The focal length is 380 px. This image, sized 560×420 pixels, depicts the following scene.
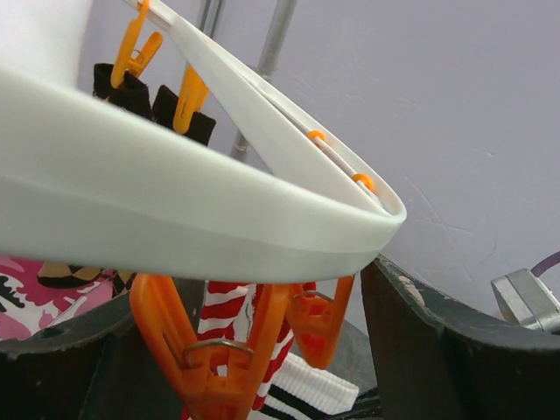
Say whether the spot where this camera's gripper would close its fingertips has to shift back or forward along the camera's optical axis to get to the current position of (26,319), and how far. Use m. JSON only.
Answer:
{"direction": "forward", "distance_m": 0.299}

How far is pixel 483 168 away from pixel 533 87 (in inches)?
4.76

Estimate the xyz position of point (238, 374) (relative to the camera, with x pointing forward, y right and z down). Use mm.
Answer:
(91, -10, 40)

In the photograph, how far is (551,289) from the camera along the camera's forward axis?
0.545 m

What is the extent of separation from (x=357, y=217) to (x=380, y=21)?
574 mm

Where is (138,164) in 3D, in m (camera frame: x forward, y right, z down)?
(0.050, -0.019, -0.006)

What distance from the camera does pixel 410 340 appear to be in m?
0.088

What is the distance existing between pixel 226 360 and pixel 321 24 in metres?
0.615

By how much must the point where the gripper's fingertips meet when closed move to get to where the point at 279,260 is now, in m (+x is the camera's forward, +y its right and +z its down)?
(-0.080, -0.001, -0.010)

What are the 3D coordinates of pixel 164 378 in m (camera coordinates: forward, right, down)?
(0.097, -0.030, 0.043)

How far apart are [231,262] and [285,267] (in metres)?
0.012

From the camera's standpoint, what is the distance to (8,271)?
0.485 metres

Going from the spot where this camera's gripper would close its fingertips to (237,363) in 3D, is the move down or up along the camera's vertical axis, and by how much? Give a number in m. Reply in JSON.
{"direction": "down", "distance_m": 0.018}

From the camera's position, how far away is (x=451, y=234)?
1.942 ft

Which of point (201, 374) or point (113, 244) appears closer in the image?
point (113, 244)

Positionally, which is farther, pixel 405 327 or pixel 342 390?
pixel 342 390

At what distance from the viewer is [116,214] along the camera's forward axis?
0.170 ft

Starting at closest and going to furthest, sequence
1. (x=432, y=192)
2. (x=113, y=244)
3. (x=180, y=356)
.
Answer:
(x=113, y=244)
(x=180, y=356)
(x=432, y=192)

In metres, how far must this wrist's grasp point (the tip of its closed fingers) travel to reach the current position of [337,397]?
0.159

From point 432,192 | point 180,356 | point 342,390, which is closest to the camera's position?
point 180,356

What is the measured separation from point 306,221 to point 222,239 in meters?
0.016

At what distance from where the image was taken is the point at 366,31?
573mm

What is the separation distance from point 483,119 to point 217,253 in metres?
0.571

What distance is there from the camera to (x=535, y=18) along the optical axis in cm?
47.0

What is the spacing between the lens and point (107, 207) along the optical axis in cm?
5.1

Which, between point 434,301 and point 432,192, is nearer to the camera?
point 434,301

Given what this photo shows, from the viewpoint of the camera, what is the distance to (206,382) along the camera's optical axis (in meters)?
0.090
